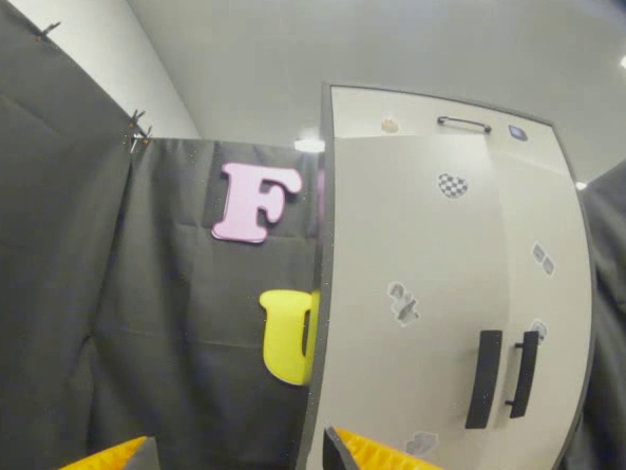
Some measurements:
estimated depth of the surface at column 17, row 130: 539 millimetres
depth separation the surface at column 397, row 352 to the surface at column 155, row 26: 1139 millimetres
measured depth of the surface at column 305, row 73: 2093 millimetres
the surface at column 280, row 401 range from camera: 843 millimetres
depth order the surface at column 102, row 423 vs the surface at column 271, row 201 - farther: The surface at column 271, row 201
